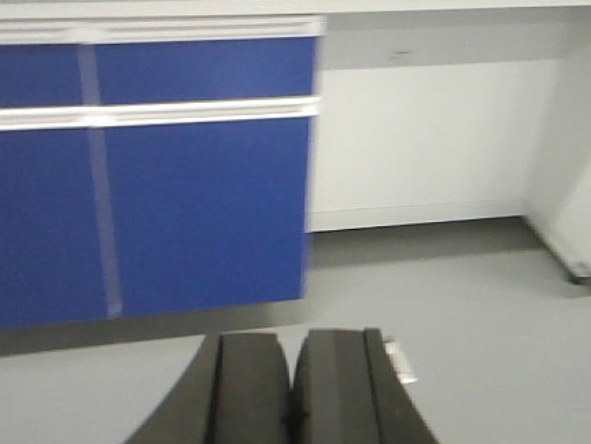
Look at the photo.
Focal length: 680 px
So which is further, the spot at pixel (170,148) or the spot at pixel (106,2)?

The spot at pixel (170,148) is farther.

Is the spot at pixel (148,443) nearer to the camera than the spot at pixel (115,265), or the other way round?

That's the spot at pixel (148,443).

Based on this photo, what's the distance between the spot at pixel (115,265) and the spot at pixel (486,111) (m)? No need to be exact.

I'd say 1.0 m.

How far does the spot at pixel (266,317) sit from the spot at pixel (106,2) (m)? No need to be exact.

They're about 0.8 m apart.

does the spot at pixel (486,111) exceed 3 m in distance from the camera
True or false?

false

